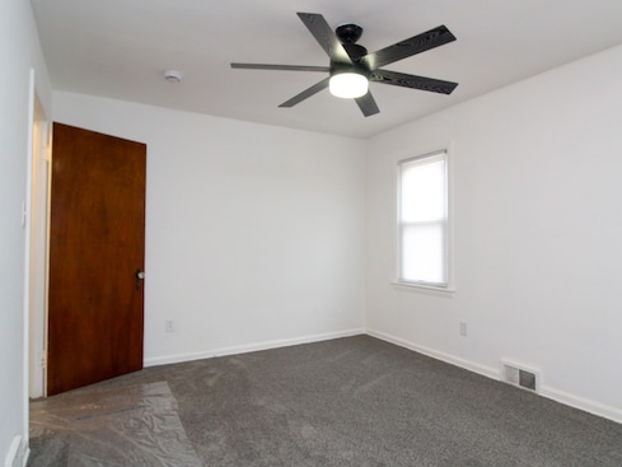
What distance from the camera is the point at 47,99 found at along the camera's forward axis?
10.7 ft

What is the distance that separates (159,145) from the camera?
13.3 feet

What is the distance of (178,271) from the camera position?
4067 millimetres

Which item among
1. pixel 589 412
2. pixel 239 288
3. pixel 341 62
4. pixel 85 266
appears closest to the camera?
pixel 341 62

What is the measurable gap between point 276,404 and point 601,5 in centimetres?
331

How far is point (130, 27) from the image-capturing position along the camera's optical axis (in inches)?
101

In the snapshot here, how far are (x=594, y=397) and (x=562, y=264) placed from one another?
99 cm

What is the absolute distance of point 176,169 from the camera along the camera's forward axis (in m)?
4.10

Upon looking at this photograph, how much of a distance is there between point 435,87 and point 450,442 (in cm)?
221

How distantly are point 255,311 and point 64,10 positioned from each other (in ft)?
10.2

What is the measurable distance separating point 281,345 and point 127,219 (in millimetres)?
2157

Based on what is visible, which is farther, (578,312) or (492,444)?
(578,312)

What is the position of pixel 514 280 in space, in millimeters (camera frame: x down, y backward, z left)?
(410, -3298, -1768)

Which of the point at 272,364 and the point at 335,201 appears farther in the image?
the point at 335,201

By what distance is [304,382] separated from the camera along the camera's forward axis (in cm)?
338

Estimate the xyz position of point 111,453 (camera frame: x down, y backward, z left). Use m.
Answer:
(1.28, -2.28, 1.16)

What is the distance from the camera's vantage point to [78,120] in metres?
3.72

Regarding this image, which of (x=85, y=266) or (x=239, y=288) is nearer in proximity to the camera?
(x=85, y=266)

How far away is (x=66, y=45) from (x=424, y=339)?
4065mm

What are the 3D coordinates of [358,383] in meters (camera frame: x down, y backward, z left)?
(1.30, -3.33, -0.41)

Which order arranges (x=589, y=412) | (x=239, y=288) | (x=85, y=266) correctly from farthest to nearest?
(x=239, y=288) → (x=85, y=266) → (x=589, y=412)

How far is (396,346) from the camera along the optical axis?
4.47m

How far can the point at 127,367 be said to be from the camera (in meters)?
3.63
